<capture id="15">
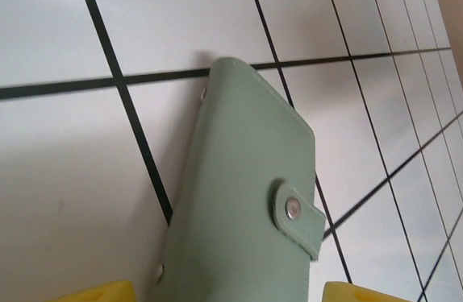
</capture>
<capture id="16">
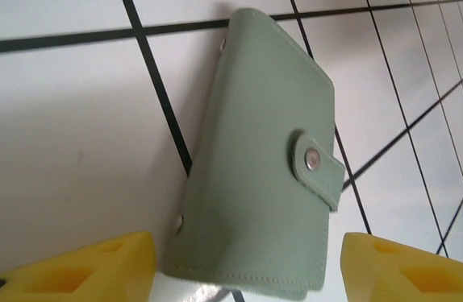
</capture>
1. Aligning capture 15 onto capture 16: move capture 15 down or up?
up
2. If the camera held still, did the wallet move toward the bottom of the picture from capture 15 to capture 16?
no
